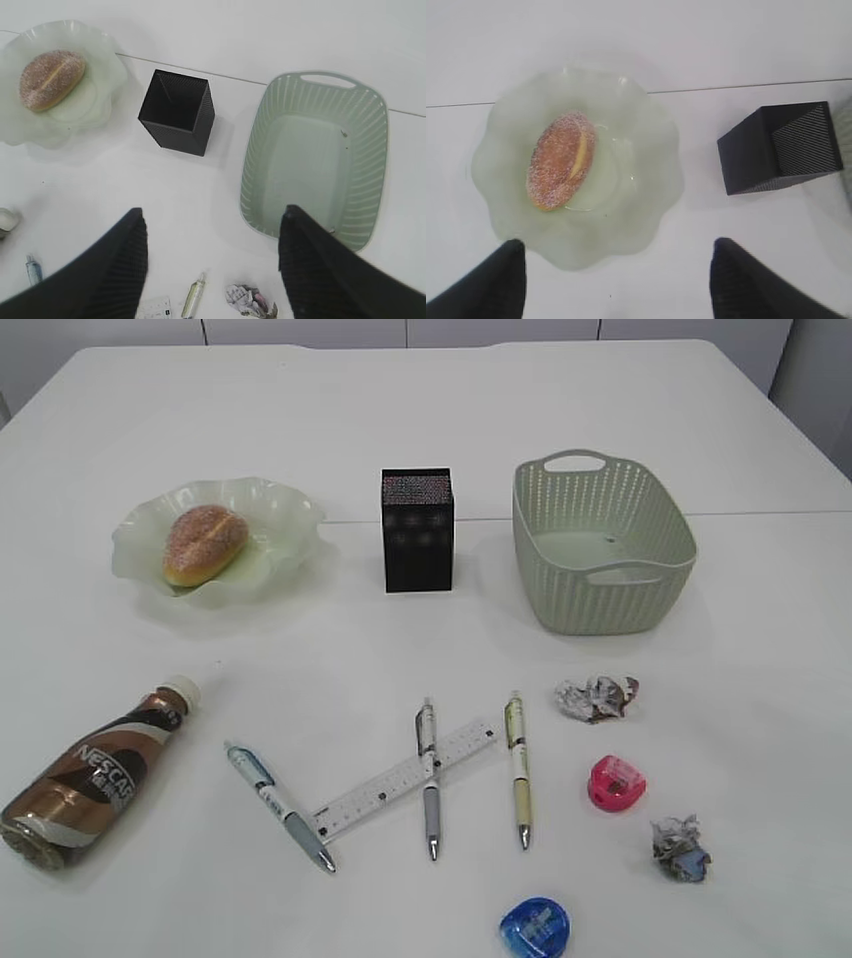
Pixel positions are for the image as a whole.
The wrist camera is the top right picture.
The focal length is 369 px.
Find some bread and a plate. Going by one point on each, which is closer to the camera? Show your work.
Bread: pixel (560, 159), depth: about 38.1 cm
Plate: pixel (649, 166), depth: about 42.5 cm
Compare the depths: 38.1 < 42.5
Closer to the camera: bread
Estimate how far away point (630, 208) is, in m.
0.427
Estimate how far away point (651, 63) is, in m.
0.485
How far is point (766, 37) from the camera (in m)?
0.512
